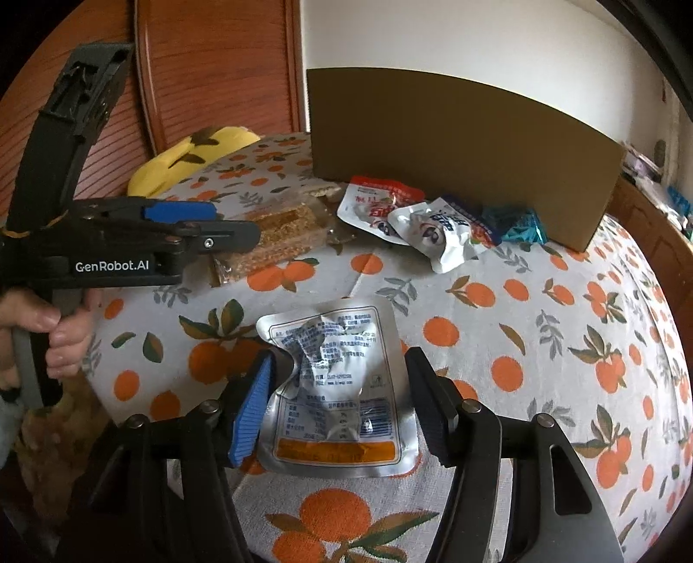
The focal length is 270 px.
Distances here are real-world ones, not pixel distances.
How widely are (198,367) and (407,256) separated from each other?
0.487ft

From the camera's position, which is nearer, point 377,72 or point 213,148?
point 377,72

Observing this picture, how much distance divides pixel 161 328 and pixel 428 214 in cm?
19.7

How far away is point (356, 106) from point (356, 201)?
9.1cm

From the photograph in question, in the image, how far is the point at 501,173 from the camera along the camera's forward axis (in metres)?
0.18

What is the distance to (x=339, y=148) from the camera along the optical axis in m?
0.24

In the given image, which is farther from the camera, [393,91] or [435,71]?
[435,71]

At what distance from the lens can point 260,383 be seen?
3.61 inches

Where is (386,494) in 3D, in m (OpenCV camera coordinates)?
(0.018, 0.082, 0.080)

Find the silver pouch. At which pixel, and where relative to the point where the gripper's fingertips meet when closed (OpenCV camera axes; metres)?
(338,381), offset (-0.001, 0.002, -0.026)

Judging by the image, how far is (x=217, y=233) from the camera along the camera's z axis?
13.1 cm

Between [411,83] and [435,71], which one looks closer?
[411,83]

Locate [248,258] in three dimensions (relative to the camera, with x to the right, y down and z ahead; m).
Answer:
(-0.057, -0.018, 0.161)

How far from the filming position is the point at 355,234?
0.18 meters

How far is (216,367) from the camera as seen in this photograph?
0.399ft

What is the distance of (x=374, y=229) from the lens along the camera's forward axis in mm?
174

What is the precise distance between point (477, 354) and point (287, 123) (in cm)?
121.6

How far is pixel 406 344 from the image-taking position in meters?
0.13
